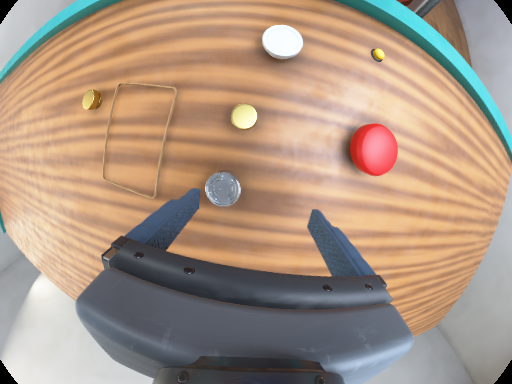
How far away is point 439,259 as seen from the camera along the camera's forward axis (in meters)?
0.321

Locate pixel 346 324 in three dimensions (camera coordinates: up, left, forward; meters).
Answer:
(-0.047, -0.032, 0.048)

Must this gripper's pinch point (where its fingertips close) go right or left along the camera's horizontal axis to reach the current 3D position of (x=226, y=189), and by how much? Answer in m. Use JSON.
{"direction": "left", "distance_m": 0.039}

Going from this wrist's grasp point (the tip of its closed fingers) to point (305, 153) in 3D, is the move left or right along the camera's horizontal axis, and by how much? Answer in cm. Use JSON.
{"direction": "right", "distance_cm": 7.1}

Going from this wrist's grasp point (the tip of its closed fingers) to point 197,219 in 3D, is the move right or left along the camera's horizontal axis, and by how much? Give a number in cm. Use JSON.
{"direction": "left", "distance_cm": 9.3}

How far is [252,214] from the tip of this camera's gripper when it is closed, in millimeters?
73

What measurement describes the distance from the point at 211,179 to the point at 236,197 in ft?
0.137

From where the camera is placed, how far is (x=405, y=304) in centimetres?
36.7

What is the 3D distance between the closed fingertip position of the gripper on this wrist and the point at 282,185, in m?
0.076

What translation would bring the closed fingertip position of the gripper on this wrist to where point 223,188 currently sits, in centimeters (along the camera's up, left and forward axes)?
(2.4, 4.3, 3.9)

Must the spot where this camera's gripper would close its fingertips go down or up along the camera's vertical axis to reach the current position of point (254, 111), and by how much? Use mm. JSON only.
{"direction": "up", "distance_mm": 119}

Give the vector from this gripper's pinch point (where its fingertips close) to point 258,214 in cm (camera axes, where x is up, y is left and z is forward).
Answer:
(-1.5, -0.4, 7.1)

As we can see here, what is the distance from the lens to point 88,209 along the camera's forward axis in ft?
0.930

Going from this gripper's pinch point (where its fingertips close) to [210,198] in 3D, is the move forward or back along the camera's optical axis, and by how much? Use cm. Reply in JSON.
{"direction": "forward", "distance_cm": 4.1}

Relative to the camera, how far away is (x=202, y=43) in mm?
205

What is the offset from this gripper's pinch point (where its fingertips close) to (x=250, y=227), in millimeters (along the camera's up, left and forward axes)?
(-36, 8, 78)

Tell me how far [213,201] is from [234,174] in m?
0.047

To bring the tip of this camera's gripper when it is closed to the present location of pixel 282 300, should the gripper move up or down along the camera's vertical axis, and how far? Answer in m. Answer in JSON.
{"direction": "down", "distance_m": 0.021}

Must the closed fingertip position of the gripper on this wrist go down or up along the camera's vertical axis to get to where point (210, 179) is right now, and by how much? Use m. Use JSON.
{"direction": "up", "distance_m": 0.036}

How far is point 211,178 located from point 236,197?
0.140 feet
